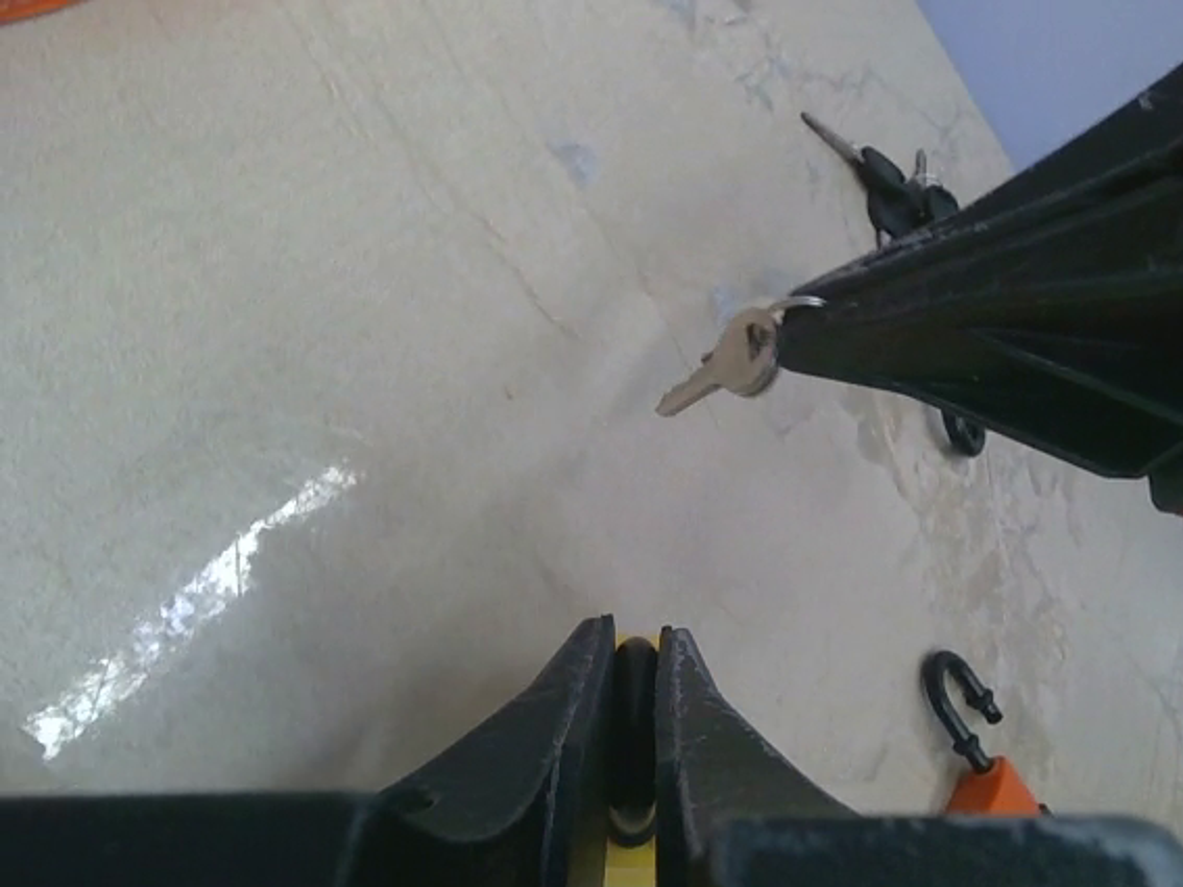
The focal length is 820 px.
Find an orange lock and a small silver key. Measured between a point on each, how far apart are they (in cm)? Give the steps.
Orange lock: at (994, 792), depth ≈ 28.5 cm
Small silver key: at (739, 366), depth ≈ 17.5 cm
Difference across the image ≈ 16.3 cm
Depth difference = 28.5 - 17.5 = 11.0 cm
Distance = sqrt(difference across the image^2 + depth difference^2) = sqrt(16.3^2 + 11.0^2) = 19.7 cm
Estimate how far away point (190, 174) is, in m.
0.177
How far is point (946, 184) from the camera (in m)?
0.438
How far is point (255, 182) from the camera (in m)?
0.186
